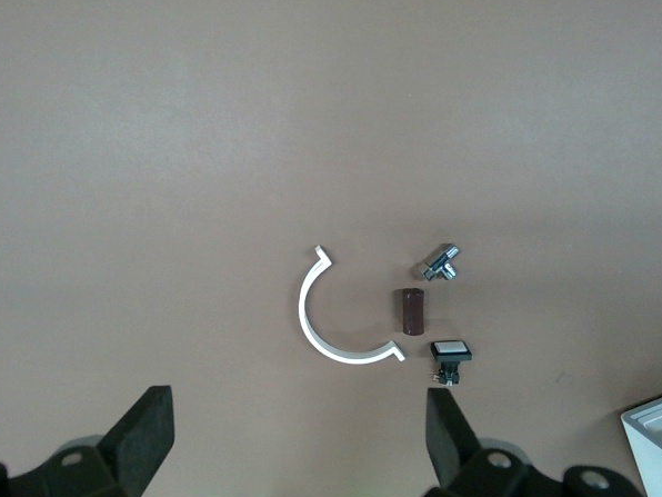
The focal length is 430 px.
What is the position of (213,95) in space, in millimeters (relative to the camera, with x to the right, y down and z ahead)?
(-152, -199, 557)

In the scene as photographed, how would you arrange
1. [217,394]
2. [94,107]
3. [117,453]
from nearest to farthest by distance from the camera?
[117,453]
[94,107]
[217,394]

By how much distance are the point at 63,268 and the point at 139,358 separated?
6.47 inches

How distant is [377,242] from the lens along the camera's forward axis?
0.598m

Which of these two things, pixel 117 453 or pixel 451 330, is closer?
pixel 117 453

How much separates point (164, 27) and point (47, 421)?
1.927 ft

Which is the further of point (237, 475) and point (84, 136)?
point (237, 475)

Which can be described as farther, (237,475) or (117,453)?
(237,475)

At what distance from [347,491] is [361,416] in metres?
0.131

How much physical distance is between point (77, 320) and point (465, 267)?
55.7cm

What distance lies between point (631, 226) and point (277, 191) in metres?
0.497

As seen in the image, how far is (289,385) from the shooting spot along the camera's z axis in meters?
0.632

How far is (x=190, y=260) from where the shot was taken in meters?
0.595

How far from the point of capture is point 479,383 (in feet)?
2.097

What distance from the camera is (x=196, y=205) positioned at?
1.908 ft

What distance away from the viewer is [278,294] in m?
0.607

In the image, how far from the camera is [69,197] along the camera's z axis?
0.575 metres

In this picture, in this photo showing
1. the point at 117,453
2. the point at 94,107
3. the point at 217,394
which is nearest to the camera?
the point at 117,453

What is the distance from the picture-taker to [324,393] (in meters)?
0.636

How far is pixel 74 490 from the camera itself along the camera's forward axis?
9.6cm

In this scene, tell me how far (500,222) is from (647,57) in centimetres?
28.1

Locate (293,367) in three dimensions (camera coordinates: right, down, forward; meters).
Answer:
(-0.054, 0.173, 0.627)

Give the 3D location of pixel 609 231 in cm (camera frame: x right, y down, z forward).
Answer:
(39.1, -2.3, 60.4)
